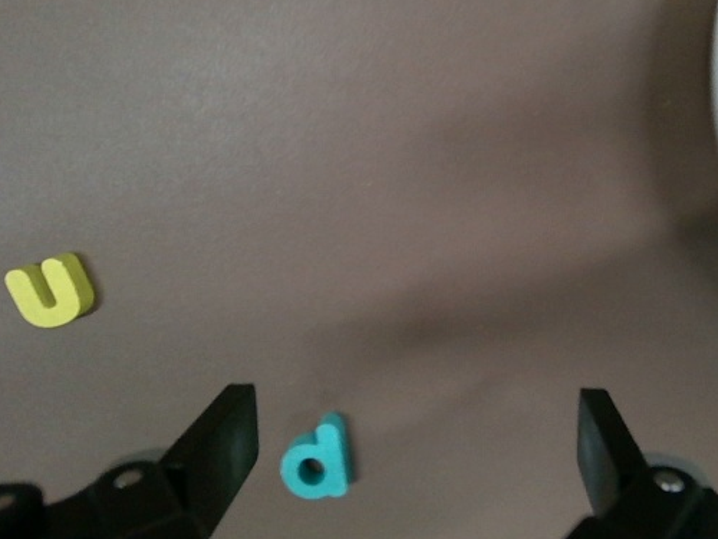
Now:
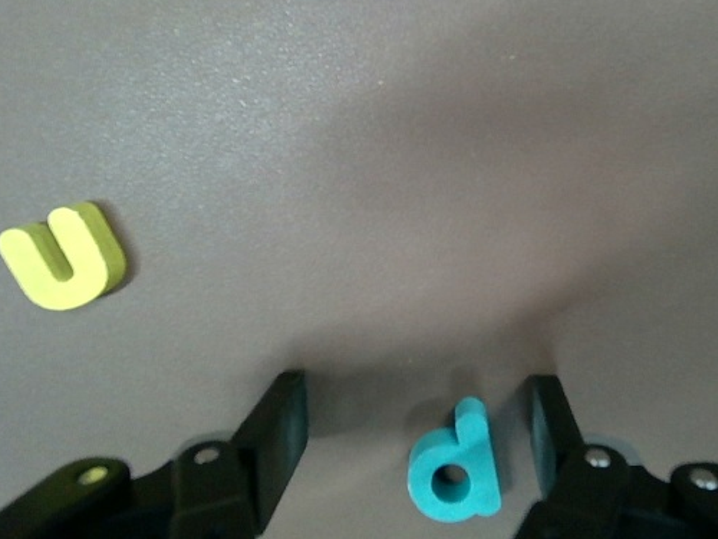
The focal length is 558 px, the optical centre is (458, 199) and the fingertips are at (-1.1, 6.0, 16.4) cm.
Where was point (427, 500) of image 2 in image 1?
[294, 483]
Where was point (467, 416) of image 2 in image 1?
[324, 425]
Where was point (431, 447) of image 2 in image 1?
[298, 445]
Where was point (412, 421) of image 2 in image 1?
[290, 426]
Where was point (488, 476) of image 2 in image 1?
[338, 468]
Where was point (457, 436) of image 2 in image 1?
[317, 437]
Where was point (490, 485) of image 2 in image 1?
[339, 474]
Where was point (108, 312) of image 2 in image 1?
[80, 330]
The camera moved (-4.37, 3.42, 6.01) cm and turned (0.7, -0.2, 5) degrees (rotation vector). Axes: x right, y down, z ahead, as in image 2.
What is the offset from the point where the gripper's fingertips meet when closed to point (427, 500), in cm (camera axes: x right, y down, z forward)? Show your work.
Same point in image 1: (294, 483)
Lens distortion: small
Without the rotation = (294, 483) rotated by (-0.7, 0.2, -5) degrees = (321, 505)
Disparity in x = 321 - 427 = -106 px
Pixels from centre = 321 - 458 = -137 px
Depth = (focal length * move right - pixels from centre * move ahead) / disparity = (558 * (-4.37) - (-137) * 6.01) / (-106) = (-2438.46 - (-823.37)) / (-106) = -1615.09 / (-106) = 15.2 cm
Right of the camera: about -0.9 cm
Down from the camera: about 8.3 cm
Offset = (right, down, depth) - fingertips = (-0.9, 8.3, 15.2) - (-1.1, 6.0, 16.4) = (0.2, 2.3, -1.2) cm
Between the fingers? no
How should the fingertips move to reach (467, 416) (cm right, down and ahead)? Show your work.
Same point in image 1: (324, 425)
Lens distortion: small
Without the rotation = (324, 425) rotated by (-0.7, 0.2, -5) degrees = (346, 444)
Disparity in x = 346 - 467 = -121 px
Pixels from centre = 346 - 458 = -112 px
Depth = (focal length * move right - pixels from centre * move ahead) / disparity = (558 * (-4.37) - (-112) * 6.01) / (-121) = (-2438.46 - (-673.12)) / (-121) = -1765.34 / (-121) = 14.6 cm
Right of the camera = (x - centre x) * depth / focal length = (467 - 458) * 14.6 / 558 = 0.2 cm
Down from the camera = (y - centre y) * depth / focal length = (416 - 199) * 14.6 / 558 = 5.7 cm
Offset = (right, down, depth) - fingertips = (0.2, 5.7, 14.6) - (-1.1, 6.0, 16.4) = (1.3, -0.3, -1.8) cm
Between the fingers? yes
